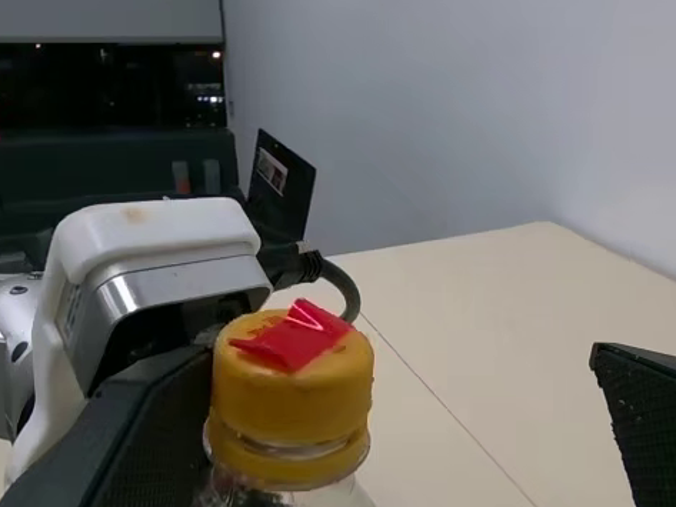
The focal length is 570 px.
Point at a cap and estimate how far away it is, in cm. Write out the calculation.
Location: (292, 369)
Opposite edges: (214, 390), (371, 399)
Apparent size = √((371 − 214)² + (399 − 390)²) = 157 px
Real size ≈ 2.6 cm
Distance = focal length × real size ÷ apparent size = 570 × 2.6 ÷ 157 = 9.4 cm
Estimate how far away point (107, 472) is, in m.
0.062
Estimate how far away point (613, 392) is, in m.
0.097
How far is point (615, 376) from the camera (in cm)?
9.7
